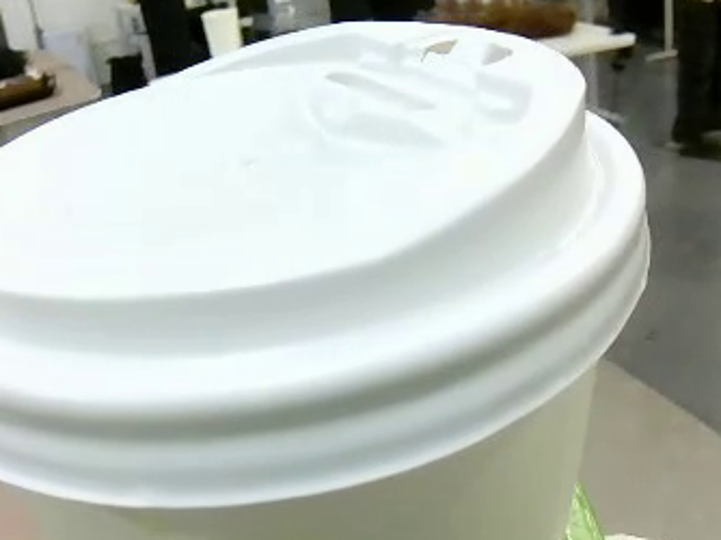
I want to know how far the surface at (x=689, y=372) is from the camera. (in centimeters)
213.6
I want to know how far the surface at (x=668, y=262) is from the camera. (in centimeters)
271.2
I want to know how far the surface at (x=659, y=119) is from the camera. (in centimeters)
405.7
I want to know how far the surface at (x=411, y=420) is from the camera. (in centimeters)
6.1
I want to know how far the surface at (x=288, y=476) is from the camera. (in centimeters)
6.0
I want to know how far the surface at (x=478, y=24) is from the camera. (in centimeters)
234.5
